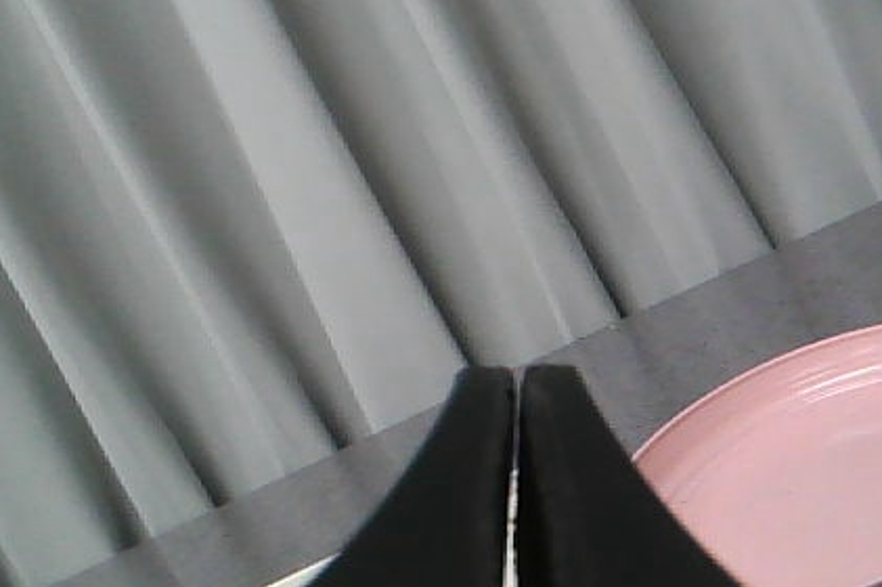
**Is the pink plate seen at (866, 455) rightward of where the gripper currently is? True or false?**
true

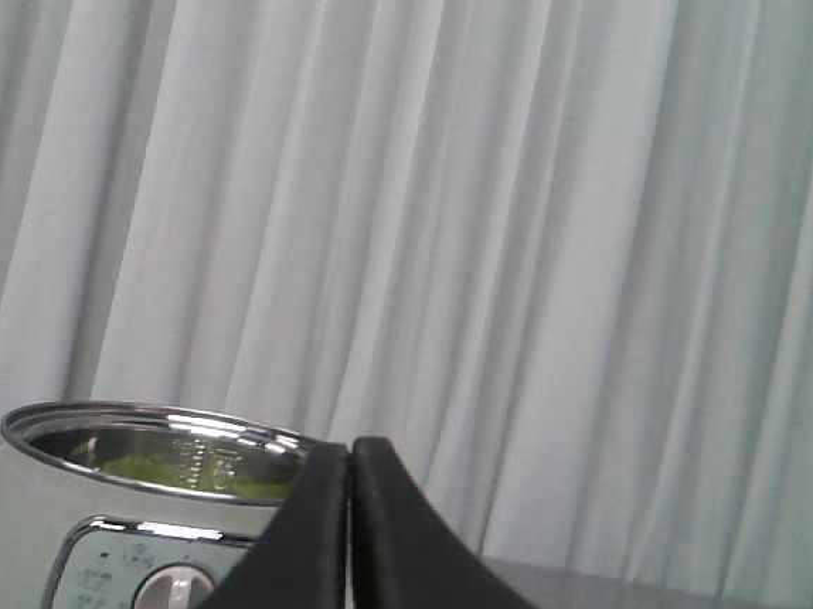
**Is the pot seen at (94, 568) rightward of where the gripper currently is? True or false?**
false

